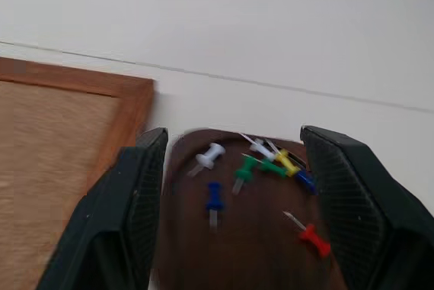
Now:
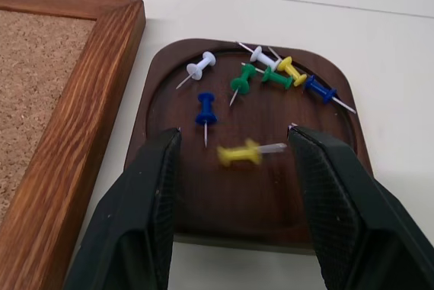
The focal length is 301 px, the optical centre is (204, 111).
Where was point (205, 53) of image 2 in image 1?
[213, 145]
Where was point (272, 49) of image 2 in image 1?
[269, 141]
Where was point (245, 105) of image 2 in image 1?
[246, 190]
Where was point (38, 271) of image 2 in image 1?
out of view
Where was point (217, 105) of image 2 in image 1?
[223, 193]
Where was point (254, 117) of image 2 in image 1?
[254, 201]
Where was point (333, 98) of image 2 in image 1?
hidden
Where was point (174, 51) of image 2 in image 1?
[189, 138]
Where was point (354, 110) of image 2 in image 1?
hidden
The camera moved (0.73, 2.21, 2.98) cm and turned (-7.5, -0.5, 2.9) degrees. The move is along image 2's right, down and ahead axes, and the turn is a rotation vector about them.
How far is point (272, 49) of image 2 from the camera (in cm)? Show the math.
Same point in image 1: (269, 141)
Lens distortion: small
Corrected for the turn = (269, 141) rotated by (7.5, 0.5, -2.9) degrees = (272, 98)
Shift in y = 98 - 49 = 49 px
Pixels from centre = 98 - 111 = -13 px
Depth = (focal length * move down - pixels from centre * move ahead) / shift = (301 * 2.21 - (-13) * 2.98) / 49 = (665.21 - (-38.74)) / 49 = 703.95 / 49 = 14.4 cm
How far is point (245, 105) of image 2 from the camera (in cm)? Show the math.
Same point in image 1: (246, 190)
Lens distortion: small
Corrected for the turn = (246, 190) rotated by (7.5, 0.5, -2.9) degrees = (250, 147)
Shift in y = 147 - 105 = 42 px
Pixels from centre = 147 - 111 = 36 px
Depth = (focal length * move down - pixels from centre * move ahead) / shift = (301 * 2.21 - 36 * 2.98) / 42 = (665.21 - 107.28) / 42 = 557.93 / 42 = 13.3 cm
